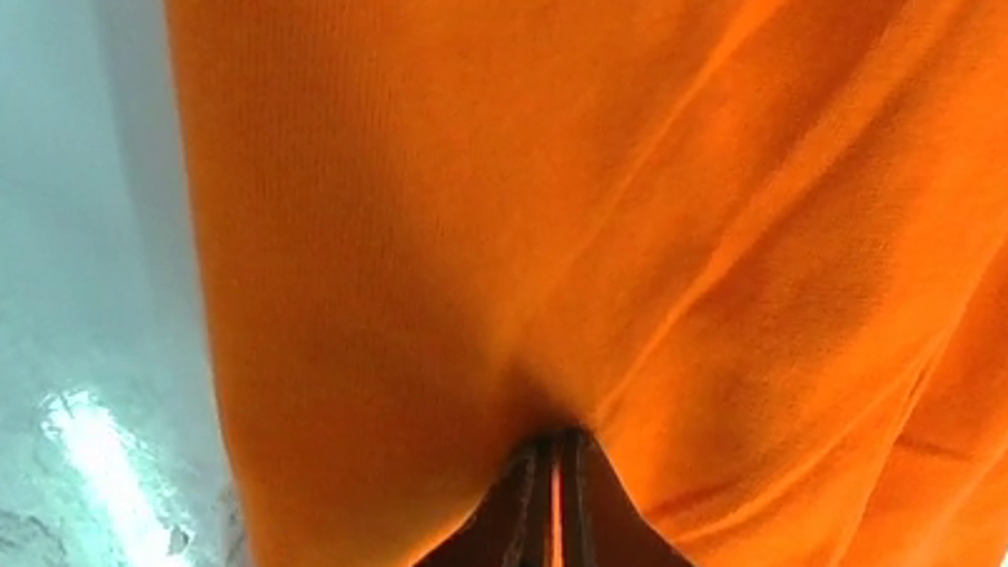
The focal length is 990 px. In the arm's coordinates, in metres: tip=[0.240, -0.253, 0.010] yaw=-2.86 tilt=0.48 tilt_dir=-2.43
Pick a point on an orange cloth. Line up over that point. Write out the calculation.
Orange cloth: pixel (758, 104)
Going straight down, the gripper lands at: (545, 445)
Gap right in the picture ~ 0.032 m
Gap up in the picture ~ 0.050 m
Picture right, in the arm's axes = (cos(yaw), sin(yaw)) = (cos(-2.86), sin(-2.86)) = (-0.961, -0.278)
Picture up, in the arm's axes = (-sin(yaw), cos(yaw)) = (0.278, -0.961)
Move = gap right * picture right + gap up * picture up = 0.032 * (-0.961, -0.278) + 0.050 * (0.278, -0.961) = (-0.017, -0.057) m
Target = tip + move = (0.240, -0.253) + (-0.017, -0.057) = (0.223, -0.310) m
Distance to move = sqrt((-0.017)**2 + (-0.057)**2) = 0.059 m
Lined up to begin with (within 0.02 m)? 0.059 >= 0.02, so no
